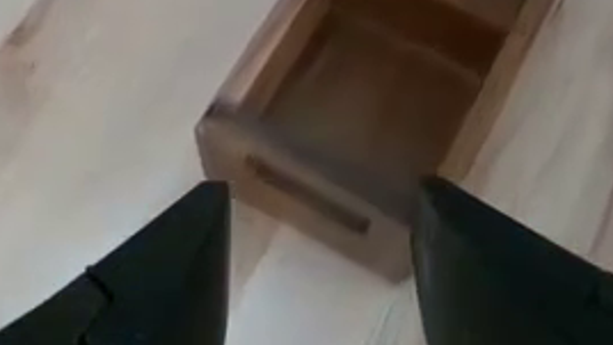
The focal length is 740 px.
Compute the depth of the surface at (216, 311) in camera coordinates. 9.3 cm.
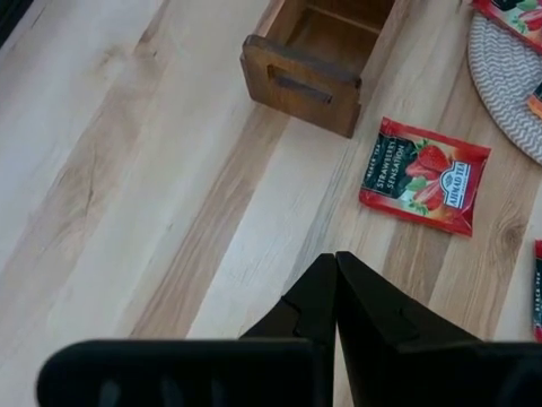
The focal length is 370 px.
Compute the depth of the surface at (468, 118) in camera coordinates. 24.6 cm.
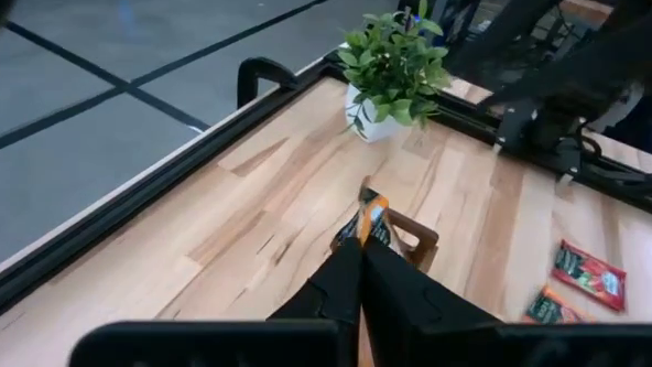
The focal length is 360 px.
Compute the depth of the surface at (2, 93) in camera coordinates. 173.1 cm.
